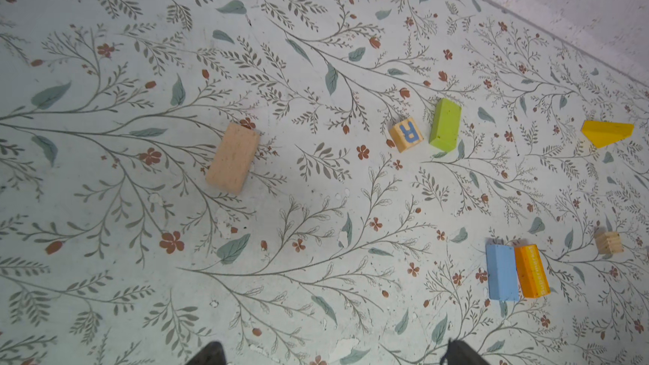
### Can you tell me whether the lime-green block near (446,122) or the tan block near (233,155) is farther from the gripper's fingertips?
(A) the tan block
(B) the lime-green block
(B) the lime-green block

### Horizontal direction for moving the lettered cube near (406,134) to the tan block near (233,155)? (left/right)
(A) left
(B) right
(A) left

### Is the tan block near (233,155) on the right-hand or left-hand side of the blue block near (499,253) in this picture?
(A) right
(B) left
(B) left

